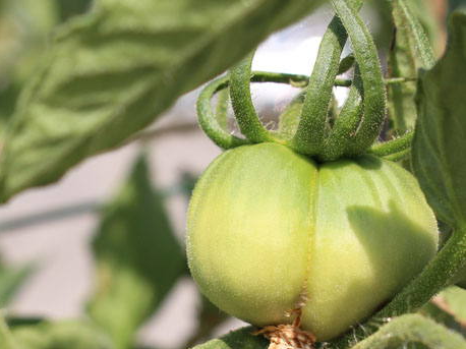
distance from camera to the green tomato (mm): 281
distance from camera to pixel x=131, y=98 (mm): 243
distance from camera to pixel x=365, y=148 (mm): 293
